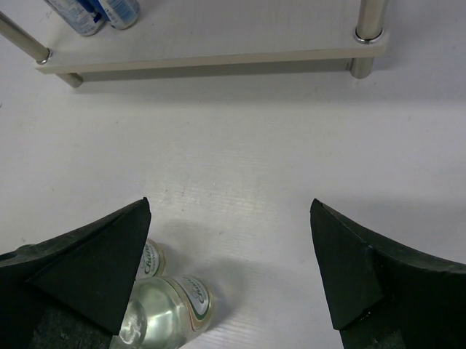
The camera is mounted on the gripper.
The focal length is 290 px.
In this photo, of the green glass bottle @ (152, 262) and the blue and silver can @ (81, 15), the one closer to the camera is the green glass bottle.
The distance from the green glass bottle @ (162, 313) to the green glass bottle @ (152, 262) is 0.100 m.
